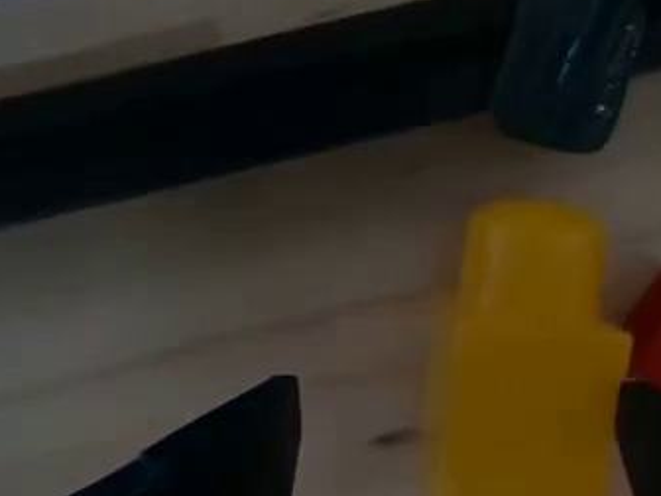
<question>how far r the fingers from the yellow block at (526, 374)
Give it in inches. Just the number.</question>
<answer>0.4</answer>
